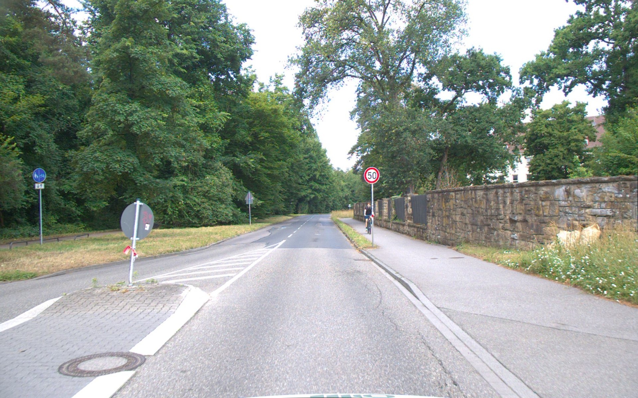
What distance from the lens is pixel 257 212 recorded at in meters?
54.3

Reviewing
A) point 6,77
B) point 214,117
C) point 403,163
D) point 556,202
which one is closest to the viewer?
point 556,202

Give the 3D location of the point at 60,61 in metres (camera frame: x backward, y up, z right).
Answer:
(-13.91, 3.33, -6.83)

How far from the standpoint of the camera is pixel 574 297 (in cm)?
807

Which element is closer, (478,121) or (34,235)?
(34,235)

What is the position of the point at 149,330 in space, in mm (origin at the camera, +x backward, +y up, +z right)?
(-6300, -1515, -2048)

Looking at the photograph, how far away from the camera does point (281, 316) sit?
22.8 feet

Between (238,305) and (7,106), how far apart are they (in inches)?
1044

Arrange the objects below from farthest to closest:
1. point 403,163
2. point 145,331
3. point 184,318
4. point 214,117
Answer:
1. point 403,163
2. point 214,117
3. point 184,318
4. point 145,331

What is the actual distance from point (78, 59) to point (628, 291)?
13844mm

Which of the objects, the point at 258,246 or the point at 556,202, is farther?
the point at 258,246

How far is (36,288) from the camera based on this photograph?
1151 centimetres

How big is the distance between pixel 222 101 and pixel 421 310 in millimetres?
43586

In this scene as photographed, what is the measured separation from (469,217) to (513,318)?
11.5 metres

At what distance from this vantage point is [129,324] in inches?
261

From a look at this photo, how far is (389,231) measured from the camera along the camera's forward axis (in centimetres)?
2997

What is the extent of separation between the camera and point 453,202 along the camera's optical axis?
19.2 metres

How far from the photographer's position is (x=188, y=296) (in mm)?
8026

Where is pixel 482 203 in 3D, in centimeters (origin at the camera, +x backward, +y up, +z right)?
(-1708, -24, 504)

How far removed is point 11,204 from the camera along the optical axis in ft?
102

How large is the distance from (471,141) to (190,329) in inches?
1811

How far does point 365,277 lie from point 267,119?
4447cm

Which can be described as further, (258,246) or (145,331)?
(258,246)
